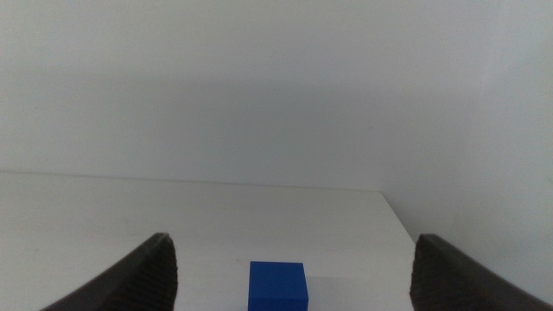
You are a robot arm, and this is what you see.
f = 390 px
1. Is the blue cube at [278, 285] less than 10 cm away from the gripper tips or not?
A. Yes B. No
B
